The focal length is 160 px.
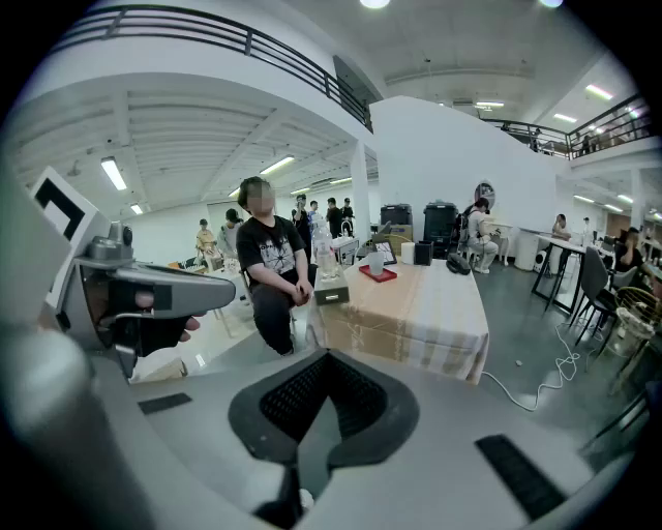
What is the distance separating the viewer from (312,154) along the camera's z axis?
327.1 centimetres

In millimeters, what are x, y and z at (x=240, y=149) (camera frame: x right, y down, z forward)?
(-1607, -2147, 2136)

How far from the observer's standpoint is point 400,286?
1.960ft

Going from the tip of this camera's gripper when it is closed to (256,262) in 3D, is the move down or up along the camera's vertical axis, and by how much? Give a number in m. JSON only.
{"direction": "up", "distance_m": 0.099}

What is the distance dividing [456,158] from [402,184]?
48.28 inches

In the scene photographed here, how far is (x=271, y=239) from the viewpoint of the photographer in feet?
3.089

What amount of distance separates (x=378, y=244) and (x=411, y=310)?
516 mm

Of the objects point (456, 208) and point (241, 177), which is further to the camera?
point (241, 177)

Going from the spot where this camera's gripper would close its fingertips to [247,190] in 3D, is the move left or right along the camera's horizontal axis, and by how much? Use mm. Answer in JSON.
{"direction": "left", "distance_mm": 488}

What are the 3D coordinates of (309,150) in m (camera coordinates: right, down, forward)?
(-0.479, -2.707, 3.009)

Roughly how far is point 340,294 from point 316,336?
0.277m

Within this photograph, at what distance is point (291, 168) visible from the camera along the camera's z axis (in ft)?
12.290

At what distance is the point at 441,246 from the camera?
7.852 ft

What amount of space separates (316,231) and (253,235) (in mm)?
540

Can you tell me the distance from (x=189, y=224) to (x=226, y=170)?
2.596 m

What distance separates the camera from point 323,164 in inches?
150.53

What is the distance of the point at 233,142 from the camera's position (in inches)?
78.22

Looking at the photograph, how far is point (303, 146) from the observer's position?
108.17 inches

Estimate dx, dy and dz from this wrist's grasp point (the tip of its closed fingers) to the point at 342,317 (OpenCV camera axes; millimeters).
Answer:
(49, 114, 436)

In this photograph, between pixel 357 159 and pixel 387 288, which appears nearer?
pixel 387 288

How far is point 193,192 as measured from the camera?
3.422m

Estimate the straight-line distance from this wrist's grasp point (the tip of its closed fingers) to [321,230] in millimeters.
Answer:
458

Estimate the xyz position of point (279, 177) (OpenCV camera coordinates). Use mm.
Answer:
(-1504, -2727, 4072)

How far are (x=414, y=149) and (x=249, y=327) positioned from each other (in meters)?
4.255

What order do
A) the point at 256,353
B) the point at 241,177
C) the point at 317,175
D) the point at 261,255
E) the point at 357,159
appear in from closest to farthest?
the point at 261,255 → the point at 256,353 → the point at 357,159 → the point at 241,177 → the point at 317,175

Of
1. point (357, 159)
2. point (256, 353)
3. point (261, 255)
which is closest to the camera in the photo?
point (261, 255)

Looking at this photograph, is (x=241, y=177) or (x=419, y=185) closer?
(x=419, y=185)
